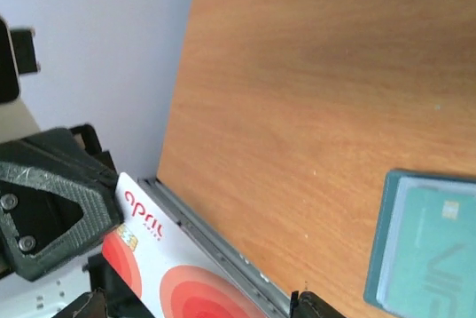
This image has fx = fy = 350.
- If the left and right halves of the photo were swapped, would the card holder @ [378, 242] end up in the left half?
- Yes.
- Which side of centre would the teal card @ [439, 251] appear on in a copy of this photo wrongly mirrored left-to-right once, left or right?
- Left.
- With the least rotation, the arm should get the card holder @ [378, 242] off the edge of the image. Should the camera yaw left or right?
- Left.
